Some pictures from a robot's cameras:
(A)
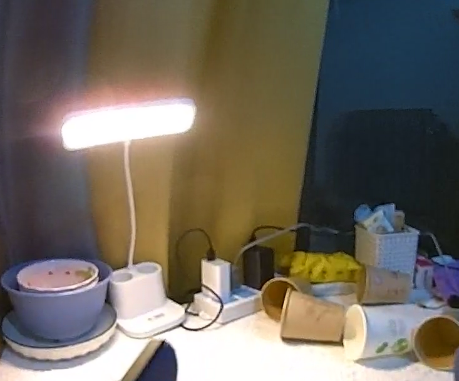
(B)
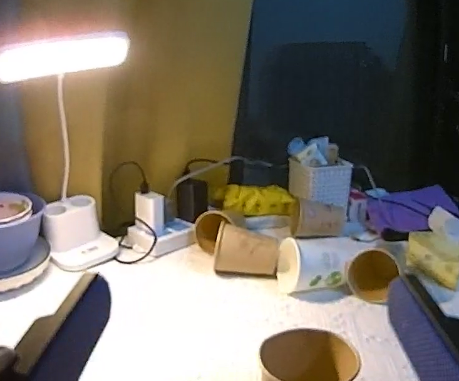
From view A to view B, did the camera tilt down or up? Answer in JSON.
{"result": "down"}
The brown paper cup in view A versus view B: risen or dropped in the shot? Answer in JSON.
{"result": "dropped"}
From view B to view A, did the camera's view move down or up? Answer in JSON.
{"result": "up"}
